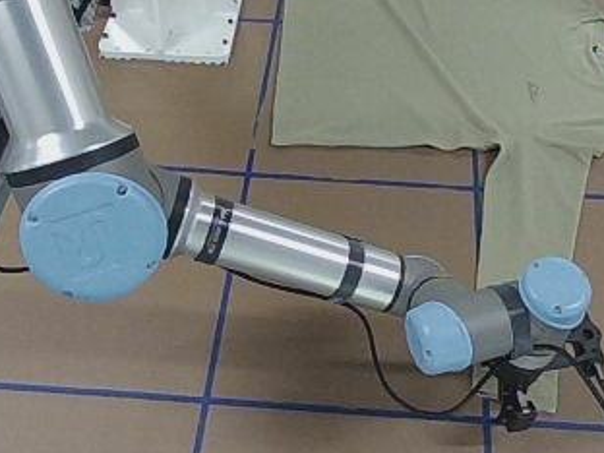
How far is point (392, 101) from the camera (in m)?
1.348
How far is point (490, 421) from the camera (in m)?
1.004
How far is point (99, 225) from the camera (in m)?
0.593
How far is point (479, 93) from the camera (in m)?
1.360
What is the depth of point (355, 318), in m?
1.091
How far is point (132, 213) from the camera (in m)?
0.599
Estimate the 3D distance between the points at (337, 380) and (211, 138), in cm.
51.2
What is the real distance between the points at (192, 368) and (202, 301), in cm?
11.1
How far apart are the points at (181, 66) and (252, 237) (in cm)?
70.8
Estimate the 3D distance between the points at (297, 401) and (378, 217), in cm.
33.9
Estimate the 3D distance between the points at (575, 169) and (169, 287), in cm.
72.1
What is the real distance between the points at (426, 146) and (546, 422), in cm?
51.4
